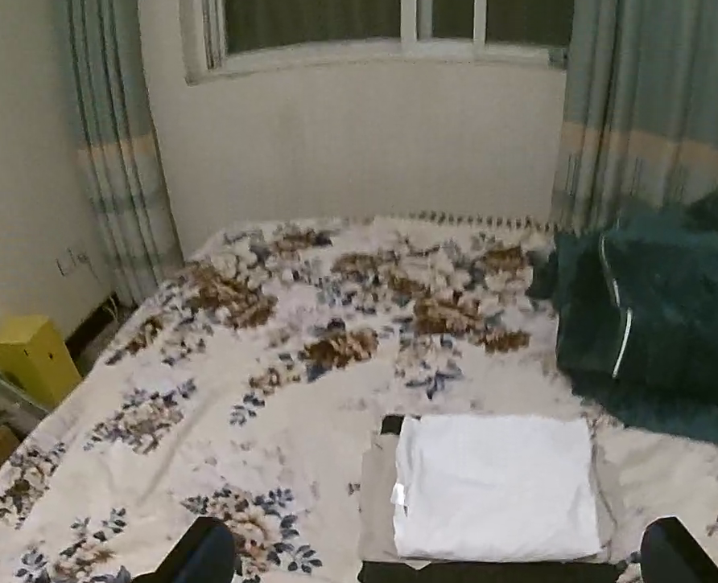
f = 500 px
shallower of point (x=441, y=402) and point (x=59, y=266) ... Point (x=441, y=402)
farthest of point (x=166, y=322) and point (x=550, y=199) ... Point (x=550, y=199)
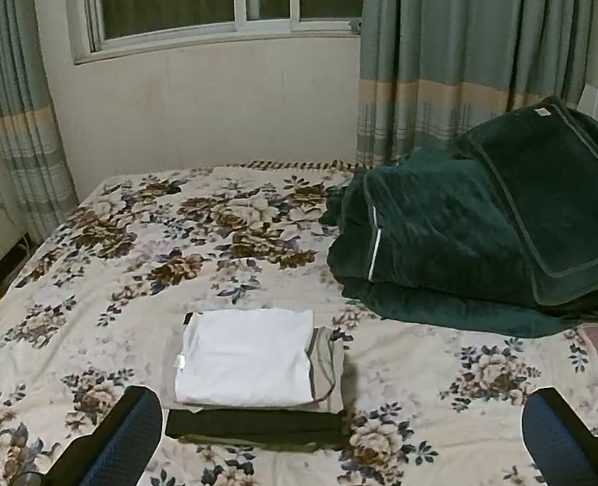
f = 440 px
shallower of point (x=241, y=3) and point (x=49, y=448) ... Point (x=49, y=448)
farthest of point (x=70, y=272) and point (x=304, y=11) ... Point (x=304, y=11)
